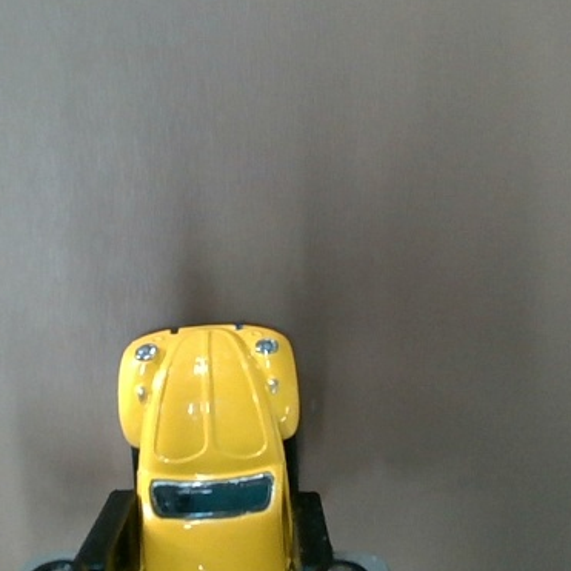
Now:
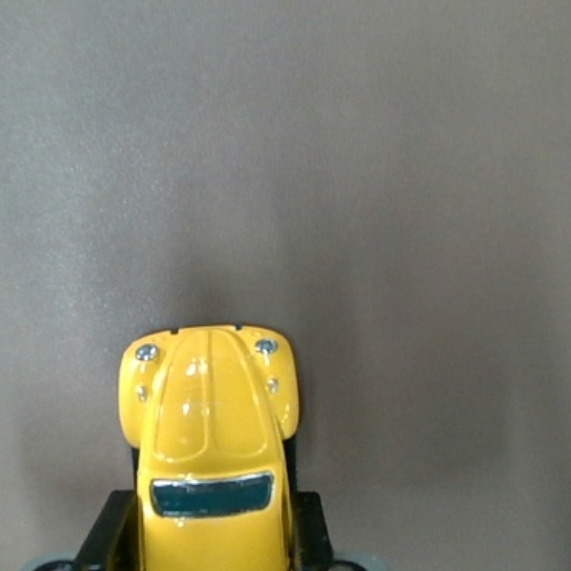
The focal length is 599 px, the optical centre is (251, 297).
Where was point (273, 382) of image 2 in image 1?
moved
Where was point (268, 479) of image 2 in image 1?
moved
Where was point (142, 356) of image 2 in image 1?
moved
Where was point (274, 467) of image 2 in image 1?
moved
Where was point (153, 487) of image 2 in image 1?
moved
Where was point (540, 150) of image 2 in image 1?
out of view
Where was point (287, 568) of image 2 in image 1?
moved
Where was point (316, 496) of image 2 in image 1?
on the gripper
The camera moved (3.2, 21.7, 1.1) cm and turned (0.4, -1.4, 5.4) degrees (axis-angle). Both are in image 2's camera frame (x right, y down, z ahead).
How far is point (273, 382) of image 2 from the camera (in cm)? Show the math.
In image 1: it moved, so can't triangulate
Depth ≈ 15.4 cm
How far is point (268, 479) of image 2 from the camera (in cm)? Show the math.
In image 1: it moved, so can't triangulate
Depth ≈ 14.2 cm
